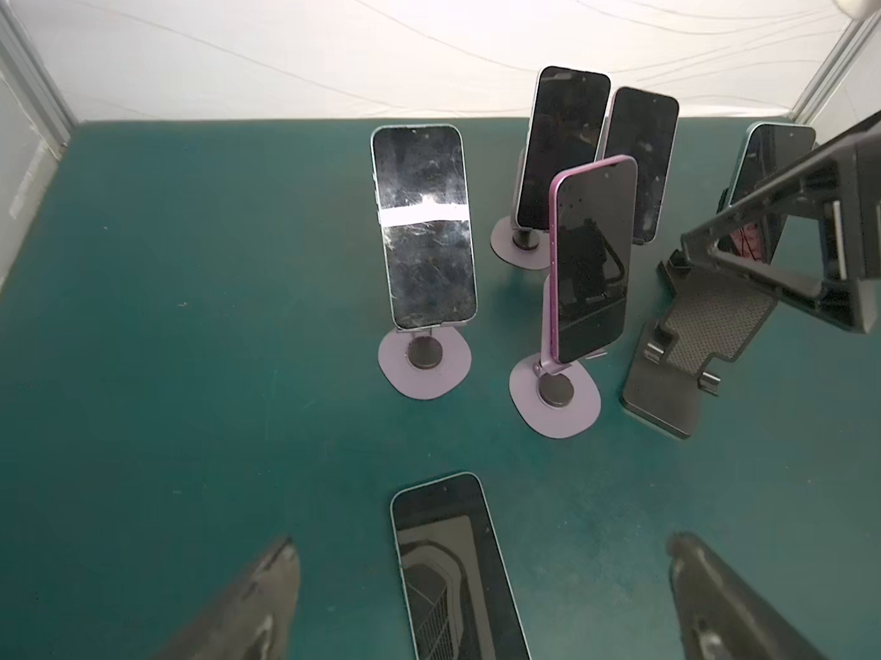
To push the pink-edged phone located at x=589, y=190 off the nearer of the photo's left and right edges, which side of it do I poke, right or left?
left
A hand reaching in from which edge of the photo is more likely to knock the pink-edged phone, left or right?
right
